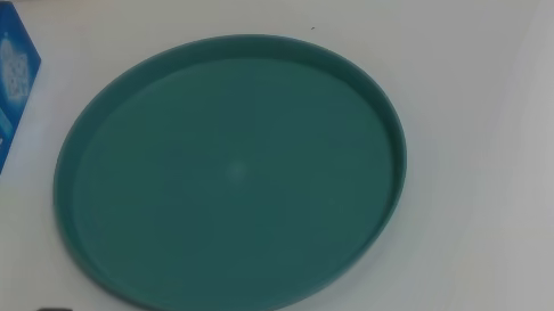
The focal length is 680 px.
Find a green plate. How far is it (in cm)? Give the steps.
Position in the image: (230, 174)
Edge pixels: (59, 219), (401, 134)
Size in pixels = sqrt((401 - 59)^2 + (219 - 134)^2) = 352 px
Physical size ≈ 22.7 cm
Distance from the camera = focal length * physical size / size in pixels = 680 * 22.7 / 352 = 43.9 cm
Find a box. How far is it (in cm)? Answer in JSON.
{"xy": [0, 55], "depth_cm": 47.3}
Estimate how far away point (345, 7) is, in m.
0.556
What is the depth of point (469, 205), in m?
0.438
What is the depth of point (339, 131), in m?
0.473
